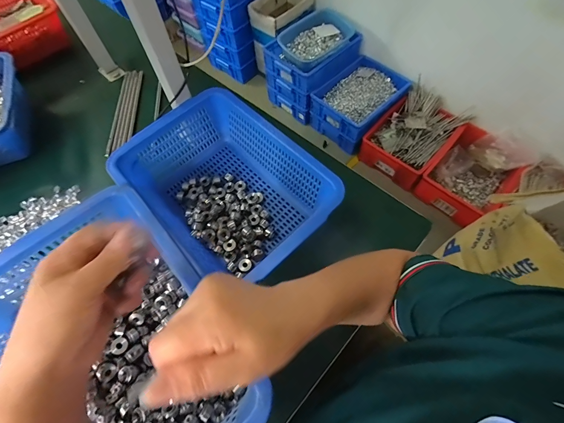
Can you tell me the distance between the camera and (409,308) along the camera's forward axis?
1.028ft

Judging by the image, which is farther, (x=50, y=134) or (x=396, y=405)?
(x=50, y=134)

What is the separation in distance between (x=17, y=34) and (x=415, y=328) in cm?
96.3

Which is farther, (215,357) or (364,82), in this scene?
(364,82)

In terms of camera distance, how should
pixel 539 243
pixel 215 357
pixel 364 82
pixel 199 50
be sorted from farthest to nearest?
1. pixel 199 50
2. pixel 364 82
3. pixel 539 243
4. pixel 215 357

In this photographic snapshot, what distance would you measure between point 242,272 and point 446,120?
1.46m

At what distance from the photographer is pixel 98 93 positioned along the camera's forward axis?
0.67 metres

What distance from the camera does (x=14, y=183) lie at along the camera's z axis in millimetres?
556

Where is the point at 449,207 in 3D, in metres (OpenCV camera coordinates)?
(0.751, -0.017, 1.302)

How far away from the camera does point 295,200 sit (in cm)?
49.5

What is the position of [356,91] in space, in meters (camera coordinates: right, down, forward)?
(0.395, -0.640, 1.547)

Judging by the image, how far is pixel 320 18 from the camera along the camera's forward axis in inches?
62.41

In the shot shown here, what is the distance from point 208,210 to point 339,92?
1295mm

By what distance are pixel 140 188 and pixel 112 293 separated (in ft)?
0.74

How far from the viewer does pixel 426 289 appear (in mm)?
299

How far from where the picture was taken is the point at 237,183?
0.51 metres

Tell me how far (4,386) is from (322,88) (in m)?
1.63

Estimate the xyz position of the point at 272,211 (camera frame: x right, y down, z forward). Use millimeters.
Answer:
(-16, -1, 501)

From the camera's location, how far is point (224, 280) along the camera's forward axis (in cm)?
22.3

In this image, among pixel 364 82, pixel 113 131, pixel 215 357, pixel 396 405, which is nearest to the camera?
pixel 215 357

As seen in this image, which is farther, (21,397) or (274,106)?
(274,106)

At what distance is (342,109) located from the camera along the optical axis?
1449 mm

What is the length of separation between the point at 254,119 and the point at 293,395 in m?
0.44
